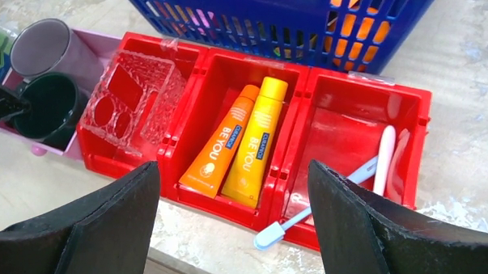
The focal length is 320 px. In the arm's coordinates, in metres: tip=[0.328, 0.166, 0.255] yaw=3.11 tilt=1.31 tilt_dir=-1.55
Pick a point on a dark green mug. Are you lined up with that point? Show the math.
Dark green mug: at (57, 100)
Spot straight below the gripper: (272, 223)
Offset right in the image ≈ -0.269 m
Offset up in the image ≈ 0.159 m
Image right, in the arm's axes = (cos(yaw), sin(yaw)) = (cos(3.11), sin(3.11)) = (-1.000, 0.032)
Image up, in the arm's axes = (-sin(yaw), cos(yaw)) = (-0.032, -1.000)
Move = offset right · image right + offset up · image up = -0.269 · (-1.000, 0.032) + 0.159 · (-0.032, -1.000) = (0.264, -0.168) m
New position = tip + move = (0.328, 0.166) + (0.264, -0.168) = (0.592, -0.002) m
Distance to move = √(0.264² + (-0.168)²) = 0.313 m
Lined up (within 0.02 m)? 0.313 ≥ 0.02, so no
